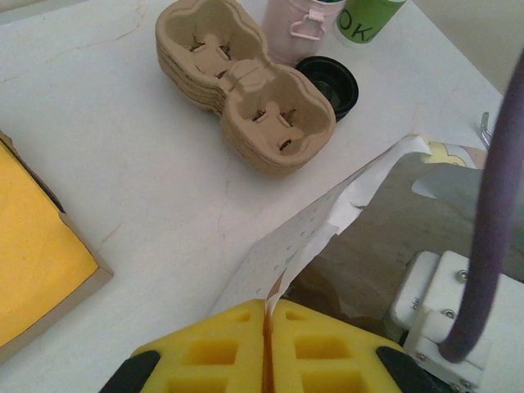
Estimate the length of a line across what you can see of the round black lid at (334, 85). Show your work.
Actual size ≈ 8.5 cm
Endpoints: (312, 56), (351, 107)
Size in pixels = √((351 − 312)² + (107 − 56)²) = 64 px
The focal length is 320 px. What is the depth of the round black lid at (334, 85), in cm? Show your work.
Distance from the camera = focal length × actual size ÷ size in pixels = 320 × 8.5 ÷ 64 = 42.5 cm
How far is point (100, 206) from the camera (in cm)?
33.1
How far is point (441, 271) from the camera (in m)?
0.135
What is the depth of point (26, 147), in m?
0.333
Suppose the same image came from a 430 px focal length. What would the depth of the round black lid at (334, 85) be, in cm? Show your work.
Distance from the camera = focal length × actual size ÷ size in pixels = 430 × 8.5 ÷ 64 = 57.1 cm
